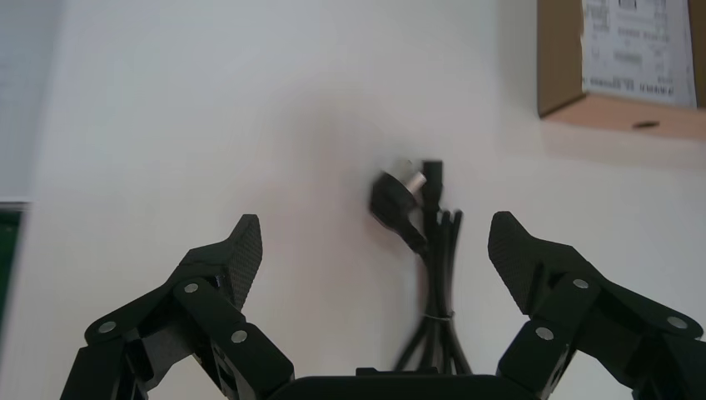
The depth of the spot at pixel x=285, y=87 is 0.282 meters.
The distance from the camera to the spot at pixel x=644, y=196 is 0.335 meters.
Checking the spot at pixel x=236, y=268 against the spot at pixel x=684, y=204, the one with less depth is the spot at pixel x=236, y=268.
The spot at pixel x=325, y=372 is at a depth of 0.266 meters.
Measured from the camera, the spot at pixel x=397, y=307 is 0.281 meters away.
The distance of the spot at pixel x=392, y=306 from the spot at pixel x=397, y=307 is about 0.004 meters.
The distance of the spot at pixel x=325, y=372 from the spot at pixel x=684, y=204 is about 0.369 meters.
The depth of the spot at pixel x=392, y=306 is 0.281 meters.
